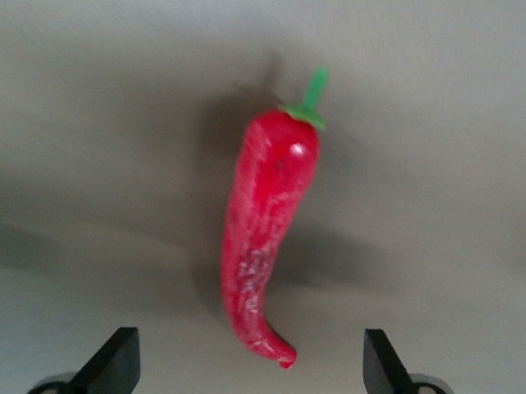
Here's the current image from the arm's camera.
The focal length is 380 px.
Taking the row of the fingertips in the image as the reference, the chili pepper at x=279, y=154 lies above it.
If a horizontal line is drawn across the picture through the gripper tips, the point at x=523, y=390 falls below it.
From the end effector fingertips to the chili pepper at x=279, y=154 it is 0.08 metres.
